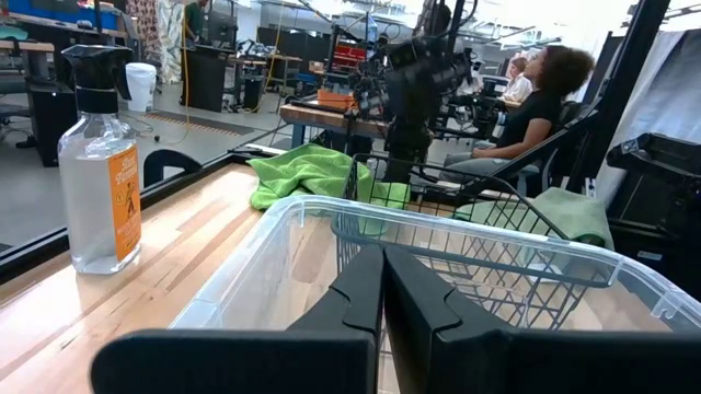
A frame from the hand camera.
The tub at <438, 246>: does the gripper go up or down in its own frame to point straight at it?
For pointing at the tub at <438, 246>, the required vertical shift in gripper coordinates is down.
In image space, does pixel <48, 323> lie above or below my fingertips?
In the picture, pixel <48, 323> is below the fingertips.
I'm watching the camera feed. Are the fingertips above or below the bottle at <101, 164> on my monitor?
The fingertips appear below the bottle at <101, 164> in the frame.
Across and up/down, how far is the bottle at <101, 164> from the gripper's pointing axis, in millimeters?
The sideways and vertical offset from the gripper's axis to the bottle at <101, 164> is 246 millimeters left and 26 millimeters down.
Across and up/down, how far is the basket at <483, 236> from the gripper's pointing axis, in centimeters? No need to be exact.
The gripper should go 8 centimeters right and 6 centimeters down.
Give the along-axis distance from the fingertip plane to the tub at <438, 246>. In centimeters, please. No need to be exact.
Around 14 centimeters forward.
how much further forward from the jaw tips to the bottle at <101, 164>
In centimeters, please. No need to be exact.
The bottle at <101, 164> is 22 centimeters ahead.
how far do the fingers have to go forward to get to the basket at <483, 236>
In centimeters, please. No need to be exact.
Approx. 14 centimeters.
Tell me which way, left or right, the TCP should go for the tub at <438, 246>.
The tub at <438, 246>? right.
